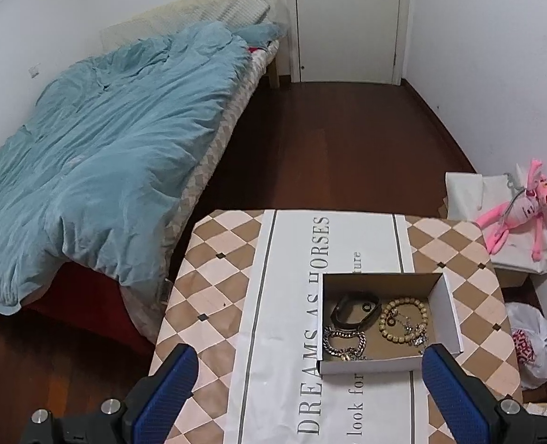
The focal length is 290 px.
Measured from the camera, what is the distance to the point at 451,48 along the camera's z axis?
1187mm

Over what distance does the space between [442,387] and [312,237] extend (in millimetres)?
427

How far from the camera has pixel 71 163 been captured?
0.685 metres

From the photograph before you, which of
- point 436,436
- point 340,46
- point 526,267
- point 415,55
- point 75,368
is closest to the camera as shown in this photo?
point 436,436

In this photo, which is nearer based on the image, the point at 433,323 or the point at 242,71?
the point at 433,323

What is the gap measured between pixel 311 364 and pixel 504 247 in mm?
790

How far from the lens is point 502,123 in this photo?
2.879 feet

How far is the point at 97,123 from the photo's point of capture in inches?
32.89

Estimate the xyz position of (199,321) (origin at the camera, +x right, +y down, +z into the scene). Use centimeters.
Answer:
(-11.8, 14.9, 41.4)

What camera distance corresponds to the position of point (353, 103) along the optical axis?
191.0cm

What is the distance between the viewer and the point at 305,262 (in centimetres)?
46.9

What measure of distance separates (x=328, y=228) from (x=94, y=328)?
26.05 inches

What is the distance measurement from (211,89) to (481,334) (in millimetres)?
915

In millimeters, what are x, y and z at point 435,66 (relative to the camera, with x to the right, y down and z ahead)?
(985, -1053, 1450)

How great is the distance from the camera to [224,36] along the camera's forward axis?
1298mm

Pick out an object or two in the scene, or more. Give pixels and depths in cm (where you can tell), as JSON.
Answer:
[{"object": "bed", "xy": [84, 170], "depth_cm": 46.8}, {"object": "silver chain bracelet", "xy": [342, 340]}, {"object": "wooden bead bracelet", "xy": [402, 322]}, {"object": "tabletop", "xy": [222, 283], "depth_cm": 45.9}, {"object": "pink plush toy", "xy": [525, 211], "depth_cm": 67.0}, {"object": "black band", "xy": [355, 310]}]

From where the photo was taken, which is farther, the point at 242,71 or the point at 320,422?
the point at 242,71

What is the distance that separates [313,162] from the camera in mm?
1428
